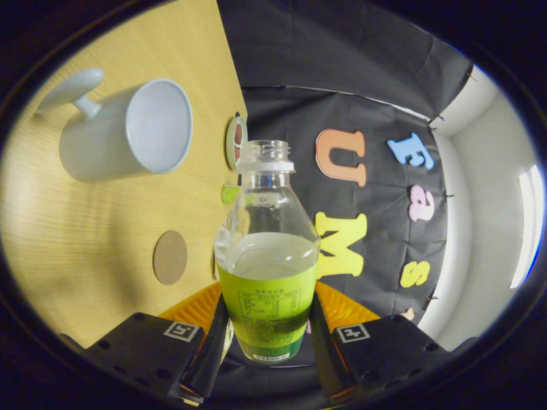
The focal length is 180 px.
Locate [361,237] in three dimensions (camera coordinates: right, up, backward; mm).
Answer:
(422, -178, -796)

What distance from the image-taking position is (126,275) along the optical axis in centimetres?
16.0

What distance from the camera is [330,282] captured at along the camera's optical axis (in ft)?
2.55

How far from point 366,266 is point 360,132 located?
797 millimetres

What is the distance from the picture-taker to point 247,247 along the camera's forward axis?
0.09 meters

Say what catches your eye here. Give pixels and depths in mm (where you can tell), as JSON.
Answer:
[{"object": "white cup", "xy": [130, 134]}, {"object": "black cloth wall", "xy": [368, 86], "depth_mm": 724}, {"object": "clear bottle", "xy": [266, 250]}, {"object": "round brown coaster", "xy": [170, 257]}, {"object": "wooden table", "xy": [90, 239]}]

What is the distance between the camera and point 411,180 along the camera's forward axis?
32.69 inches

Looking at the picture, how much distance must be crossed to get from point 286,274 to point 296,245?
1.8 cm

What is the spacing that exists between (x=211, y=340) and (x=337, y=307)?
76mm

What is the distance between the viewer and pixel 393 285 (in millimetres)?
787

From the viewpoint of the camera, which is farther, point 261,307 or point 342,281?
point 342,281

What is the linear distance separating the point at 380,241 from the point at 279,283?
909 mm

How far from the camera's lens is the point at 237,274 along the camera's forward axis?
87mm

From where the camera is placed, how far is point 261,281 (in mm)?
83

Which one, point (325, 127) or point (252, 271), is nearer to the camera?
point (252, 271)

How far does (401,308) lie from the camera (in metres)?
0.77

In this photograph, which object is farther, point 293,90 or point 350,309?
point 293,90

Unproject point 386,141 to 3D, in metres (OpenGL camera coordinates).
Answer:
(0.641, 0.417, -0.836)
